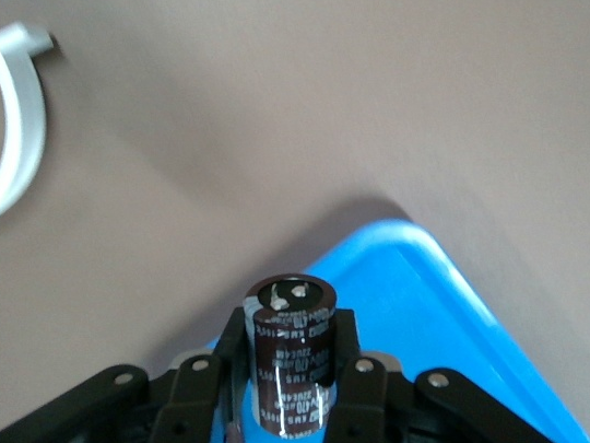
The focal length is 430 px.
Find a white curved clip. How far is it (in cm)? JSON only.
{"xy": [11, 48], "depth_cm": 23.1}
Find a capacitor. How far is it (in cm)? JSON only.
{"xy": [290, 307], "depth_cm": 13.1}
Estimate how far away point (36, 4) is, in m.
0.248
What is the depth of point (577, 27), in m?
0.272
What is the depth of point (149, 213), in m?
0.280
